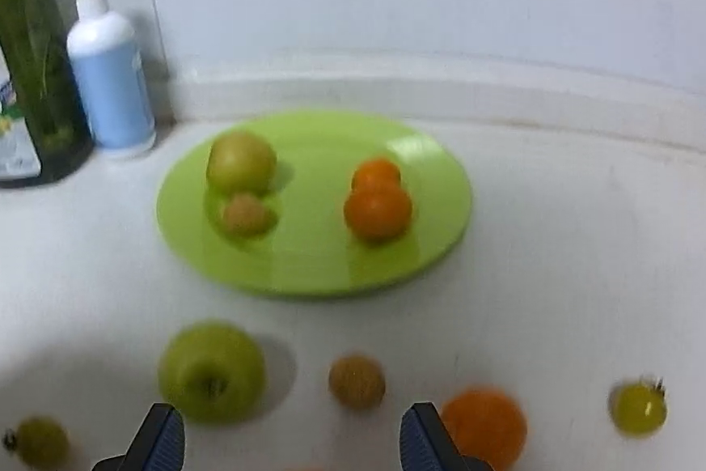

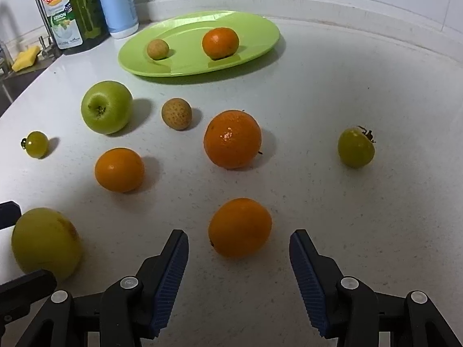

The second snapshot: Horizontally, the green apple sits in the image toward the left.
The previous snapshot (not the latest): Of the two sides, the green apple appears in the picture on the left.
